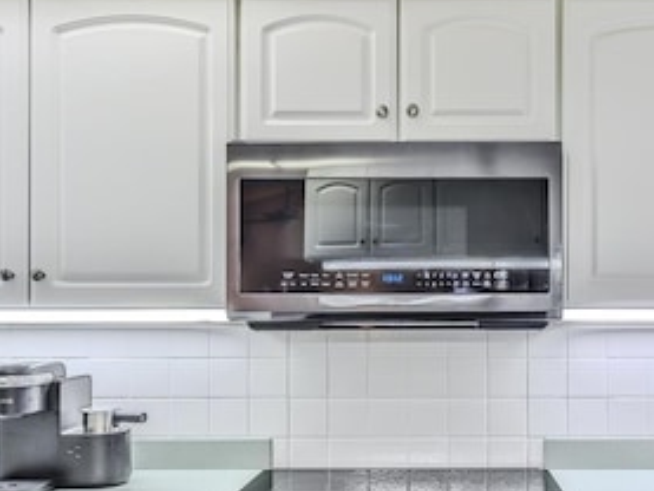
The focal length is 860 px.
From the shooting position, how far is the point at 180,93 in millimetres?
2038

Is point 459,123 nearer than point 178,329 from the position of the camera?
Yes

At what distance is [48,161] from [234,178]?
44 centimetres

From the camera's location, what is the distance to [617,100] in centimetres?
195

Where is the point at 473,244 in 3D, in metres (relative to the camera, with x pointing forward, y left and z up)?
(1.91, -0.33, 0.00)

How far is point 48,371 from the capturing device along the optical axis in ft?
6.92

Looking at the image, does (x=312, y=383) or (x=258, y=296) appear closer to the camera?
(x=258, y=296)

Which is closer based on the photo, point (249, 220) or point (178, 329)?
point (249, 220)

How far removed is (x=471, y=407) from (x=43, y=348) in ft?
3.77

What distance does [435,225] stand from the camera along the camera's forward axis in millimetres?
1926

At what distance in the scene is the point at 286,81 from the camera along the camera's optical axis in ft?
6.63

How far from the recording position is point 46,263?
6.69ft

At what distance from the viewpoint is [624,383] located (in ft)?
7.32

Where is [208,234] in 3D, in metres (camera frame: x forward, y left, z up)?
(2.01, 0.27, 0.02)

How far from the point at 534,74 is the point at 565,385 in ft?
2.72

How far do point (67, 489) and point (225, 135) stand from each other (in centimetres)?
92

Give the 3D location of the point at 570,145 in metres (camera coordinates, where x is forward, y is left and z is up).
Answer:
(1.95, -0.56, 0.23)

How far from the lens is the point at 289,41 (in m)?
2.02

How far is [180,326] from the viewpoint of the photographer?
7.66ft

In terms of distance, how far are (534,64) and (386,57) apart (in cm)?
34

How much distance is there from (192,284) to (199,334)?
356 millimetres
